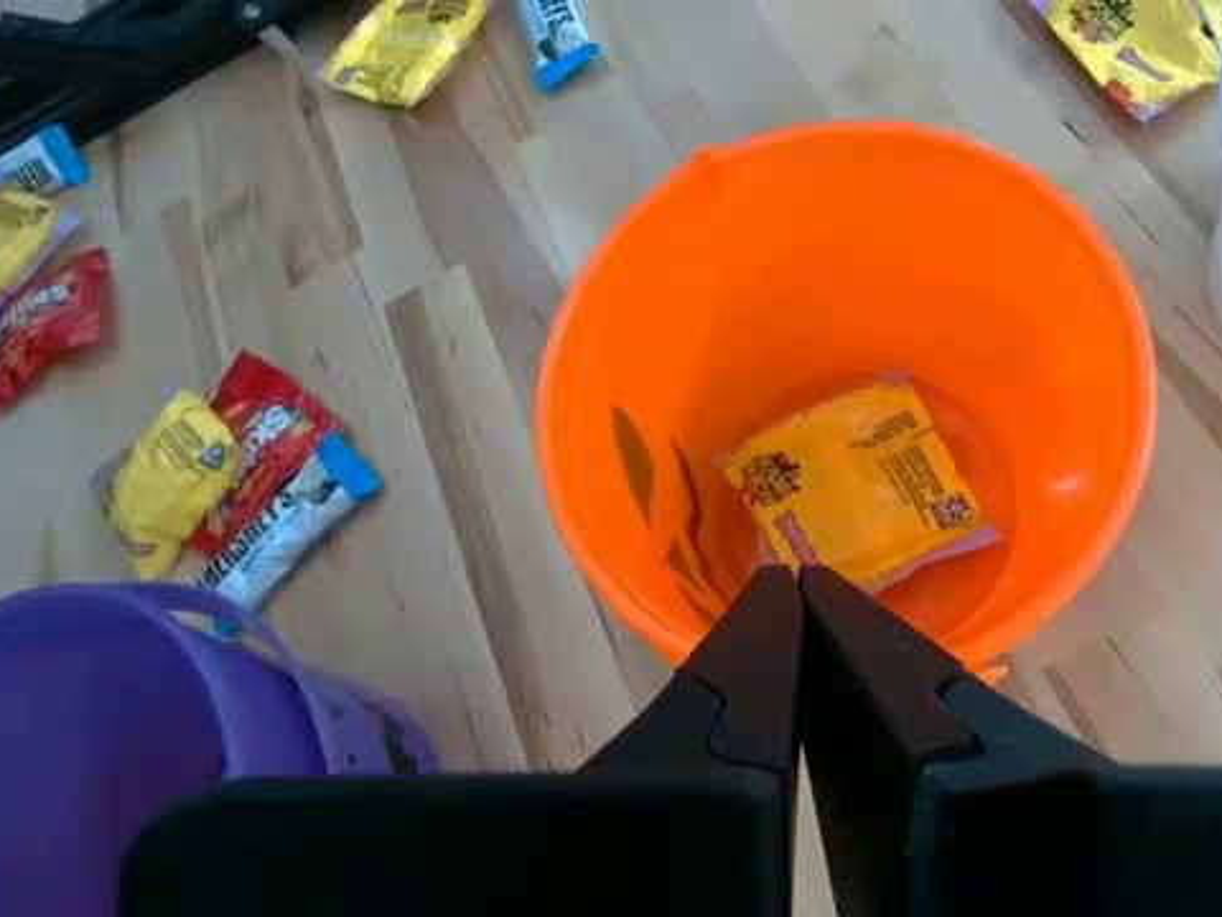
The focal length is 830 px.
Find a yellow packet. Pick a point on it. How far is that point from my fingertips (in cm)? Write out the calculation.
Where the fingertips would meet: at (806, 598), depth ≈ 10.9 cm
Yellow packet: at (859, 500), depth ≈ 28.5 cm
Ahead = object depth − fingertip depth = 28.5 − 10.9 = 17.6 cm
Right of the fingertips ≈ 3.5 cm
Down from the fingertips ≈ -0.4 cm
Total distance = √(ahead² + right² + down²) = √(17.6² + 3.5² + (-0.4)²) = 17.9 cm
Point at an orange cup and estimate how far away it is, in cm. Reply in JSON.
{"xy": [849, 253], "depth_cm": 25.5}
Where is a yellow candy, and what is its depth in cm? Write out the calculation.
Location: (176, 475)
Edges: (125, 543), (218, 418)
Size in pixels = √((218 − 125)² + (543 − 418)²) = 156 px
Real size ≈ 6.7 cm
Depth = focal length × real size ÷ size in pixels = 830 × 6.7 ÷ 156 = 35.6 cm
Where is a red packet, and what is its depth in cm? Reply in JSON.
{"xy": [44, 322], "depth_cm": 42.0}
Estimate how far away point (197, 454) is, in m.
0.347
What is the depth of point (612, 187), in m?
0.378
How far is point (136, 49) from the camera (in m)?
0.459
